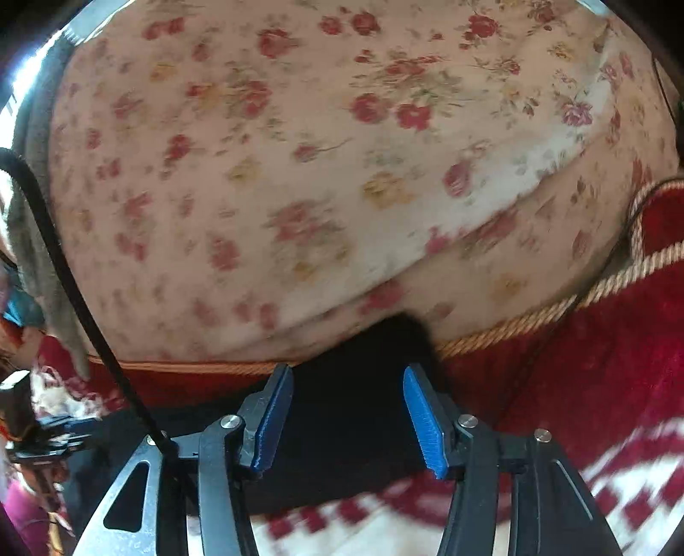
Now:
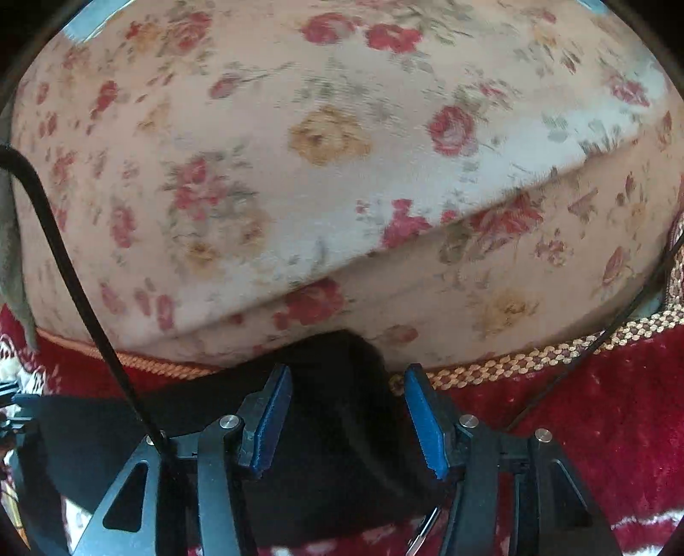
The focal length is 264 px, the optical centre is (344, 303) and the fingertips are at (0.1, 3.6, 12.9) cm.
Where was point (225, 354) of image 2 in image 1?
[315, 344]
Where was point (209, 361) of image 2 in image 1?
[300, 353]
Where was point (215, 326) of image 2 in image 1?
[311, 322]
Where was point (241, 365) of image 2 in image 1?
[322, 354]
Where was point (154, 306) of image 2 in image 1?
[254, 314]
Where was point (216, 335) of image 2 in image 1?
[312, 329]
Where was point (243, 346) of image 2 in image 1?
[333, 334]
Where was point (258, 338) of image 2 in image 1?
[346, 325]
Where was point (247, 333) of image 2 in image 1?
[337, 323]
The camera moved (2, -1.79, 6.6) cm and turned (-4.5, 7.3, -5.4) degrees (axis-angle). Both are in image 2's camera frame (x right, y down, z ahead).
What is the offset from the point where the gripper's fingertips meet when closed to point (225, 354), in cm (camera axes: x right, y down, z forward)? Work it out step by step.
Same point in image 1: (315, 344)
Lens distortion: too large to triangulate
Estimated depth ≈ 15.0 cm
Right of the camera ≈ -7.4 cm
Down from the camera ≈ 3.2 cm
From the fingertips = (right, down, depth) - fingertips = (-7.4, 3.2, 15.0) - (0.1, 3.6, 12.9) = (-7.5, -0.4, 2.1) cm
Between the fingers? no
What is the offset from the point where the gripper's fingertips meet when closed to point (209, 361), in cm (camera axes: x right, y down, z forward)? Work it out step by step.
Same point in image 1: (300, 353)
Lens distortion: too large to triangulate
Estimated depth ≈ 15.8 cm
Right of the camera ≈ -9.1 cm
Down from the camera ≈ 3.9 cm
From the fingertips = (right, down, depth) - fingertips = (-9.1, 3.9, 15.8) - (0.1, 3.6, 12.9) = (-9.2, 0.3, 2.9) cm
Between the fingers? no
